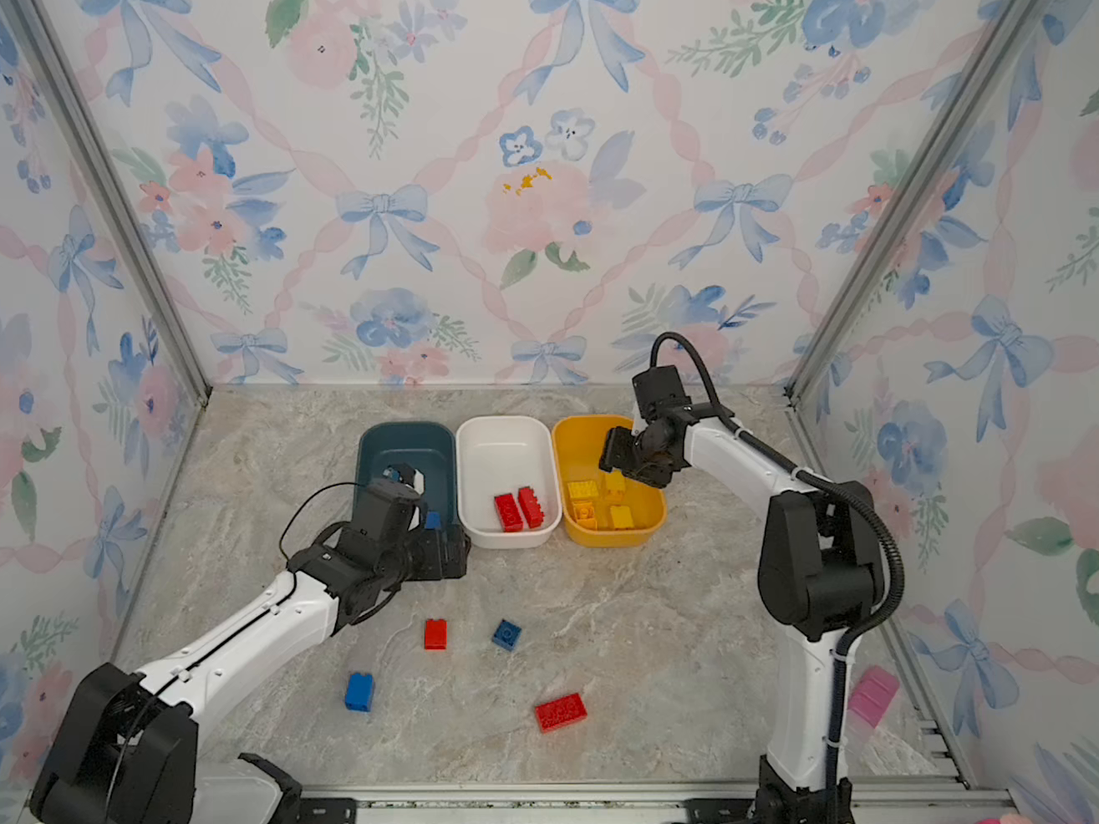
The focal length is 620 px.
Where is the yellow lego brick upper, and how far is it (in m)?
(582, 493), 1.054 m
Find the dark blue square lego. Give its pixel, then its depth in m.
(506, 633), 0.899 m
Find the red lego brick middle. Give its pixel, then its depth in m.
(535, 515), 1.024 m
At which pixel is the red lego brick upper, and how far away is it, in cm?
(511, 521), 102.3 cm
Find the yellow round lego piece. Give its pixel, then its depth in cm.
(582, 510), 100.6 cm
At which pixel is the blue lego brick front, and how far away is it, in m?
(359, 687), 0.853 m
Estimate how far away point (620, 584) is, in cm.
97.2
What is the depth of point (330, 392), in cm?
122.4
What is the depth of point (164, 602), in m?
0.951
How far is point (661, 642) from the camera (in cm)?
91.2
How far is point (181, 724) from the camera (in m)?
0.425
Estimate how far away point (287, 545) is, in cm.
101.5
